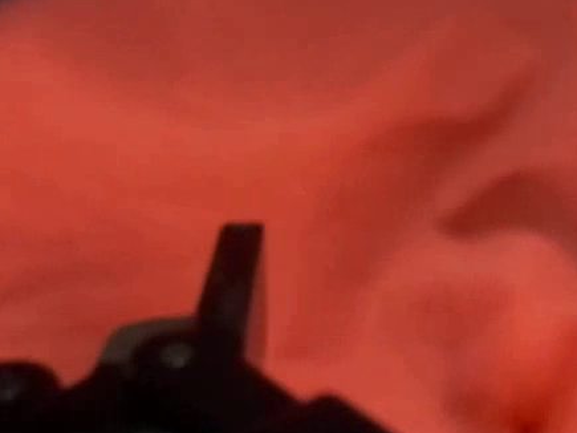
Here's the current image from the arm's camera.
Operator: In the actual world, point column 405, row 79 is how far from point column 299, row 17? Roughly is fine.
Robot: around 1 inch
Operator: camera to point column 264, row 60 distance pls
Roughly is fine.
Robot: around 8 inches
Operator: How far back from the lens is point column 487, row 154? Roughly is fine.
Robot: around 8 inches
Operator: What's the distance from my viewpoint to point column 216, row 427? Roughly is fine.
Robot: around 4 inches
